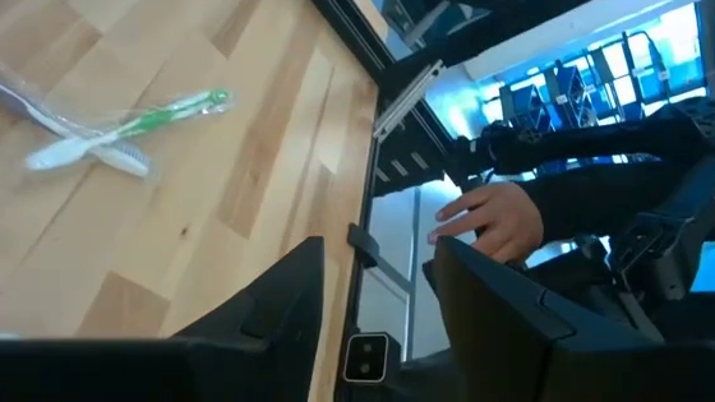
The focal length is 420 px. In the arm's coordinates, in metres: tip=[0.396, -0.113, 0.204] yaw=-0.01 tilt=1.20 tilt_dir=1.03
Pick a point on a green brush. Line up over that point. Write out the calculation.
Green brush: pixel (148, 128)
Where the gripper would land: (49, 347)
Offset right in the picture ≈ 0.007 m
Offset up in the picture ≈ 0.155 m
Picture right, in the arm's axes = (cos(yaw), sin(yaw)) = (cos(-0.01), sin(-0.01)) = (1.000, -0.010)
Picture up, in the arm's axes = (-sin(yaw), cos(yaw)) = (0.010, 1.000)
Move = offset right × picture right + offset up × picture up = 0.007 × (1.000, -0.010) + 0.155 × (0.010, 1.000) = (0.009, 0.155) m
Goal = tip + move = (0.396, -0.113) + (0.009, 0.155) = (0.405, 0.042) m
Distance to move = √(0.009² + 0.155²) = 0.155 m
Lined up before the move (within 0.02 m)? 0.155 ≥ 0.02, so no
